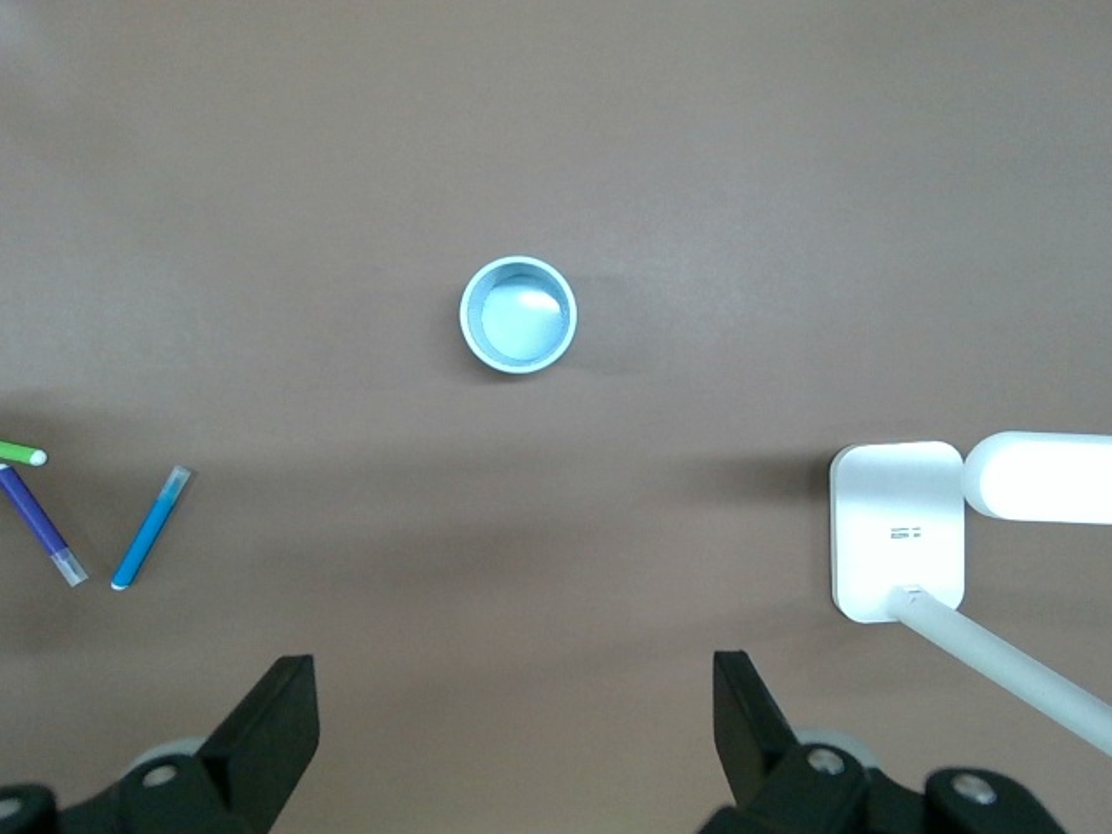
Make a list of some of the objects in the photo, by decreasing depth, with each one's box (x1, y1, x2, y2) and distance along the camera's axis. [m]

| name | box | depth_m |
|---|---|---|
| blue marker | [111, 466, 191, 591] | 0.632 |
| blue marker | [0, 464, 89, 587] | 0.625 |
| green marker | [0, 441, 47, 466] | 0.621 |
| white desk lamp | [831, 433, 1112, 756] | 0.617 |
| light blue cup | [460, 255, 577, 374] | 0.608 |

